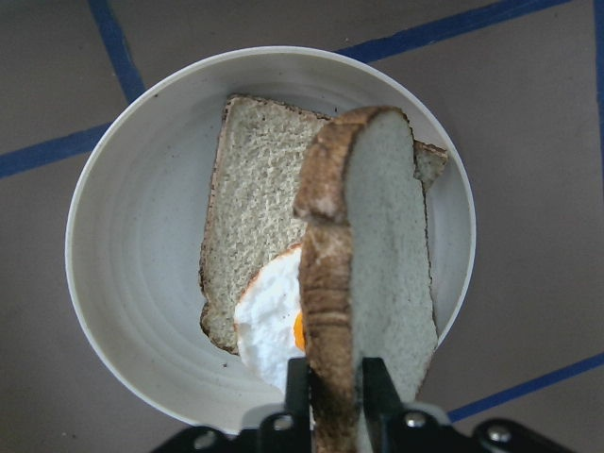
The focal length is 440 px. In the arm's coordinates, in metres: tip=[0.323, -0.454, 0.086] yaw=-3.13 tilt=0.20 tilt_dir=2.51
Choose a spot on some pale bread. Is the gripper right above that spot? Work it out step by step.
Pale bread: pixel (383, 283)
Spot straight below the gripper: (336, 384)
Offset right in the image: about 0.018 m
Offset up in the image: about 0.037 m
Image right, in the arm's axes = (cos(yaw), sin(yaw)) = (cos(-3.13), sin(-3.13)) = (-1.000, -0.012)
Image up, in the arm's axes = (-sin(yaw), cos(yaw)) = (0.012, -1.000)
Move = offset right * image right + offset up * image up = 0.018 * (-1.000, -0.012) + 0.037 * (0.012, -1.000) = (-0.018, -0.037) m
Goal = tip + move = (0.323, -0.454) + (-0.018, -0.037) = (0.305, -0.491) m
Length of the move = sqrt((-0.018)^2 + (-0.037)^2) = 0.041 m
Lined up (within 0.02 m)? 0.041 >= 0.02, so no
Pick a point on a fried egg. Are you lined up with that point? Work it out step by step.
Fried egg: pixel (268, 322)
Spot straight below the gripper: (336, 384)
Offset right in the image: about -0.019 m
Offset up in the image: about -0.004 m
Image right, in the arm's axes = (cos(yaw), sin(yaw)) = (cos(-3.13), sin(-3.13)) = (-1.000, -0.012)
Image up, in the arm's axes = (-sin(yaw), cos(yaw)) = (0.012, -1.000)
Move = offset right * image right + offset up * image up = -0.019 * (-1.000, -0.012) + (-0.004) * (0.012, -1.000) = (0.019, 0.004) m
Goal = tip + move = (0.323, -0.454) + (0.019, 0.004) = (0.342, -0.450) m
Length of the move = sqrt(0.019^2 + 0.004^2) = 0.019 m
Lined up (within 0.02 m)? 0.019 < 0.02, so yes
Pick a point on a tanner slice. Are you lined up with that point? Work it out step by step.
Tanner slice: pixel (260, 207)
Spot straight below the gripper: (336, 384)
Offset right in the image: about -0.020 m
Offset up in the image: about 0.054 m
Image right, in the arm's axes = (cos(yaw), sin(yaw)) = (cos(-3.13), sin(-3.13)) = (-1.000, -0.012)
Image up, in the arm's axes = (-sin(yaw), cos(yaw)) = (0.012, -1.000)
Move = offset right * image right + offset up * image up = -0.020 * (-1.000, -0.012) + 0.054 * (0.012, -1.000) = (0.021, -0.054) m
Goal = tip + move = (0.323, -0.454) + (0.021, -0.054) = (0.344, -0.508) m
Length of the move = sqrt(0.021^2 + (-0.054)^2) = 0.058 m
Lined up (within 0.02 m)? 0.058 >= 0.02, so no
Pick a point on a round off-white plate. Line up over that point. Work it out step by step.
Round off-white plate: pixel (123, 283)
Spot straight below the gripper: (336, 384)
Offset right in the image: about -0.090 m
Offset up in the image: about 0.018 m
Image right, in the arm's axes = (cos(yaw), sin(yaw)) = (cos(-3.13), sin(-3.13)) = (-1.000, -0.012)
Image up, in the arm's axes = (-sin(yaw), cos(yaw)) = (0.012, -1.000)
Move = offset right * image right + offset up * image up = -0.090 * (-1.000, -0.012) + 0.018 * (0.012, -1.000) = (0.090, -0.017) m
Goal = tip + move = (0.323, -0.454) + (0.090, -0.017) = (0.413, -0.471) m
Length of the move = sqrt(0.090^2 + (-0.017)^2) = 0.092 m
Lined up before moving (within 0.02 m)? 0.092 >= 0.02, so no
